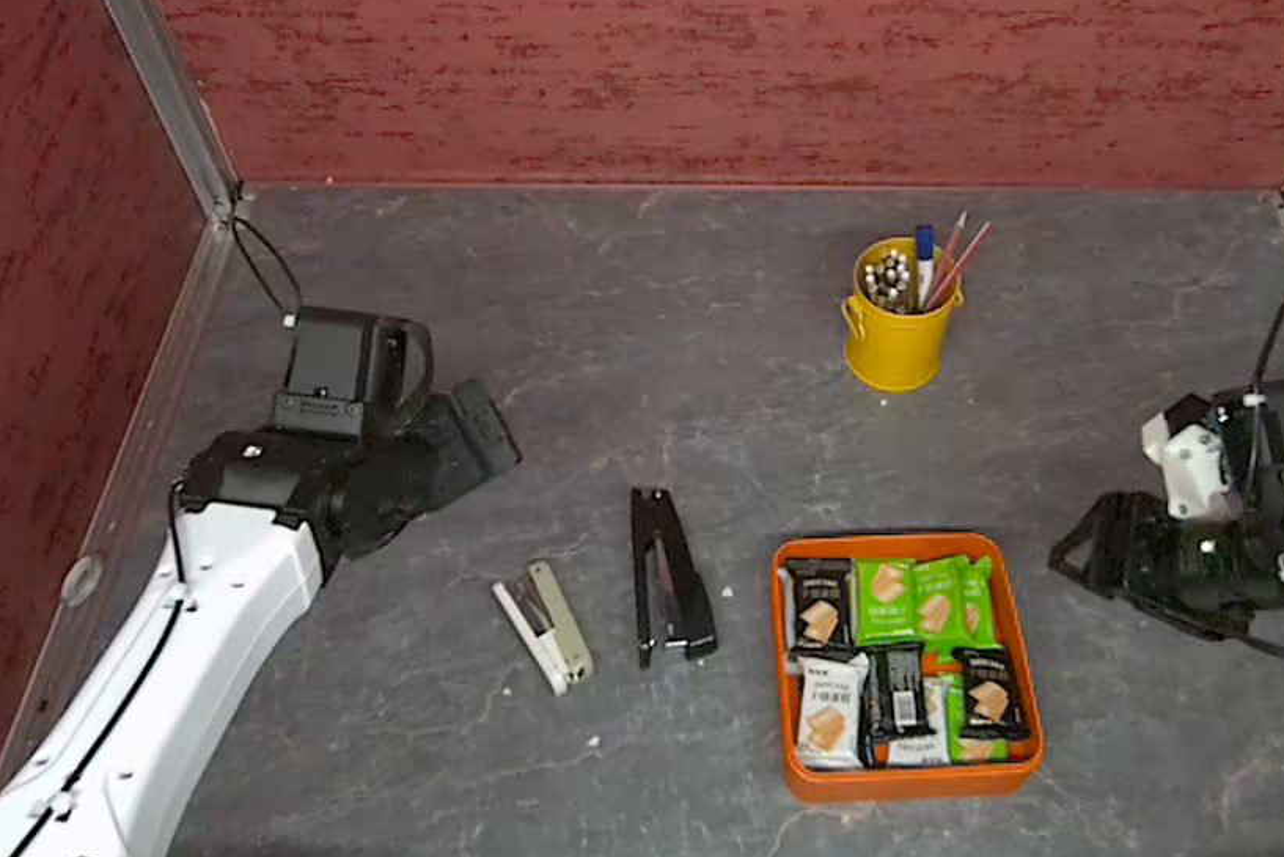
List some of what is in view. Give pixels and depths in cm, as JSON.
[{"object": "pens in bucket", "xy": [921, 275], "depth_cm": 104.0}, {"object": "black stapler", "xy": [673, 614], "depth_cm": 90.8}, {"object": "beige small stapler", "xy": [553, 640], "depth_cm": 88.9}]
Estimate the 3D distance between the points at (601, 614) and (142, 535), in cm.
40.4
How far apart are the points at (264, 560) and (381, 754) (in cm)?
40.4
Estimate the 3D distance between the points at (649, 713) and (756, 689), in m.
0.086
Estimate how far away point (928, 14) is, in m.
1.101
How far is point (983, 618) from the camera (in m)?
0.904
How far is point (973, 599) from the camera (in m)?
0.921
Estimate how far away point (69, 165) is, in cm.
99.3
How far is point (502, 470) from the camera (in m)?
0.756
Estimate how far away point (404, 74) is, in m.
1.160
